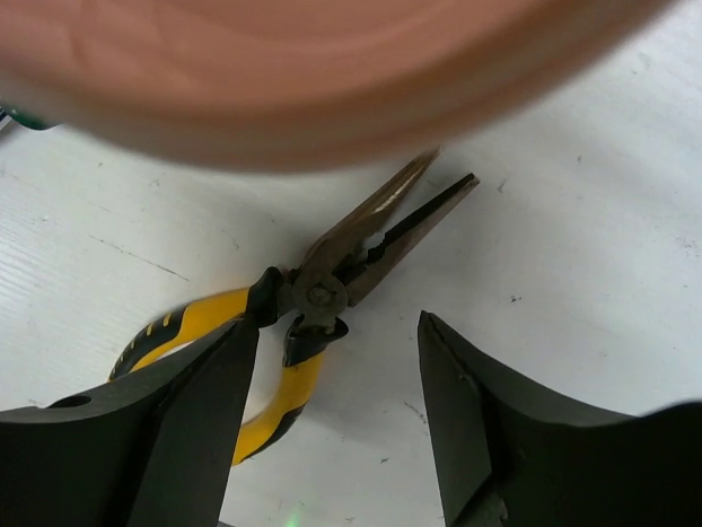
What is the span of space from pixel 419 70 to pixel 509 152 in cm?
3.4

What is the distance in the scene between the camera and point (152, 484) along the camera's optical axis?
73mm

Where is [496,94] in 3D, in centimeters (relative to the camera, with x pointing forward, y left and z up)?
(11.6, -3.8, 4.5)

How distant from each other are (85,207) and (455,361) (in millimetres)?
130

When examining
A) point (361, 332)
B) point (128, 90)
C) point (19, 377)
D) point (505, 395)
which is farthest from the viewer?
point (19, 377)

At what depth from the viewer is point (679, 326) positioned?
0.473 feet

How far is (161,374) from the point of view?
9.1cm

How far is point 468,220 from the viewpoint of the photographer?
13.4 centimetres

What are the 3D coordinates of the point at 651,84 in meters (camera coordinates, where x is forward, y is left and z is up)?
(0.109, -0.075, 0.045)

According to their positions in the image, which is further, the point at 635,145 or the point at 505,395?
the point at 635,145

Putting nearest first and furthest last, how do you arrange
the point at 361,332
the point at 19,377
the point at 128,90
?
the point at 128,90, the point at 361,332, the point at 19,377

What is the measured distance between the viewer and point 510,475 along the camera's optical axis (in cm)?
6.3

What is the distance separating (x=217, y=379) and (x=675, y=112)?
5.27 inches

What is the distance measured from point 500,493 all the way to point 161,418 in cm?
5.8

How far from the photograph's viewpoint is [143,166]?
5.44 inches

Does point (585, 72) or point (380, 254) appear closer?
point (585, 72)

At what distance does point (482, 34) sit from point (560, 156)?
39 millimetres

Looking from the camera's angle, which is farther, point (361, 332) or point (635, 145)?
point (361, 332)

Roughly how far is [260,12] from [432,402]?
0.364 feet

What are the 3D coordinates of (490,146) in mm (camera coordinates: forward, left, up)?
(122, -39, 32)

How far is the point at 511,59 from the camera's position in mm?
112

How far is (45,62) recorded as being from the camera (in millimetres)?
125

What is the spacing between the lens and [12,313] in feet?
0.59
